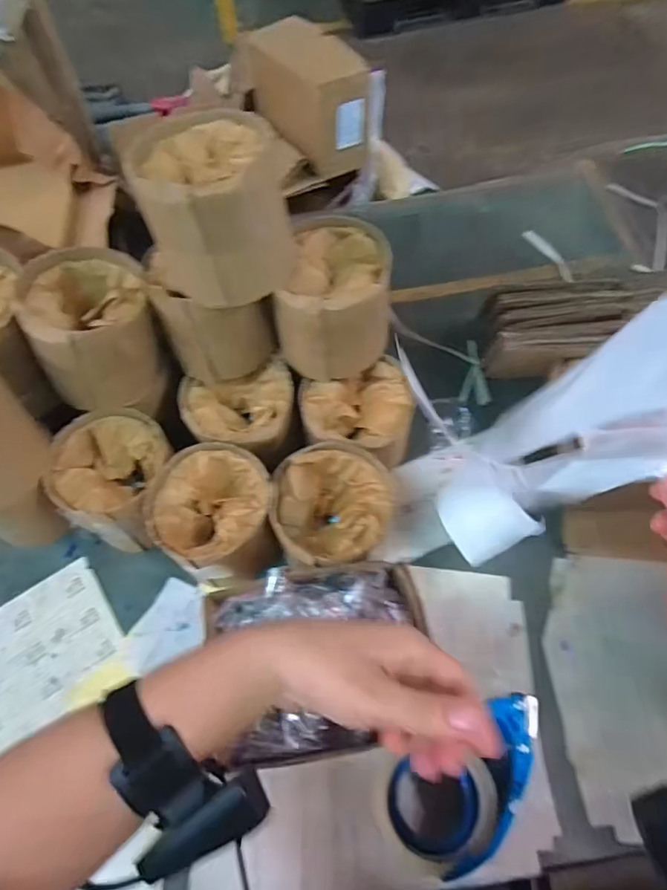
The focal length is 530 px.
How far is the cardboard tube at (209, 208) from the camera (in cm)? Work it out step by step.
Edges: (208, 109), (208, 307)
Actual span ≈ 17.4 cm
Apparent span = 307 - 109 = 198 px
Depth = focal length · actual span / apparent span = 530 · 17.4 / 198 = 46.6 cm
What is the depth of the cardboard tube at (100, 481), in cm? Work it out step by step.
Edges: (124, 409), (124, 552)
Actual span ≈ 15.6 cm
Apparent span = 552 - 409 = 143 px
Depth = focal length · actual span / apparent span = 530 · 15.6 / 143 = 57.8 cm
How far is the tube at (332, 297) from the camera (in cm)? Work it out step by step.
Edges: (331, 214), (331, 381)
Actual span ≈ 17.5 cm
Apparent span = 381 - 214 = 167 px
Depth = focal length · actual span / apparent span = 530 · 17.5 / 167 = 55.5 cm
